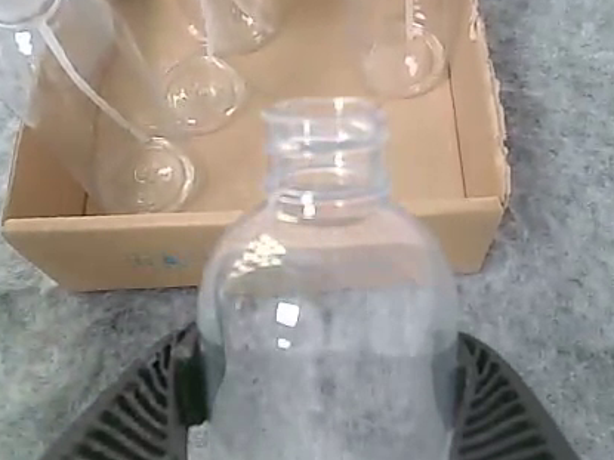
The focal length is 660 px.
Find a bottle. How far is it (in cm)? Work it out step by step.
Location: (326, 315)
Endpoints: (203, 345), (454, 345)
Span in pixels = 454 - 203 = 251 px
Physical span ~ 4.6 cm
Distance from the camera = focal length * physical span / span in pixels = 660 * 4.6 / 251 = 12.1 cm
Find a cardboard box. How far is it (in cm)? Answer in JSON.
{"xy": [447, 133], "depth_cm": 27.3}
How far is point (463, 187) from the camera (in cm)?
26.2
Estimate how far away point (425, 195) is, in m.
0.262
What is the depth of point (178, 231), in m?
0.205
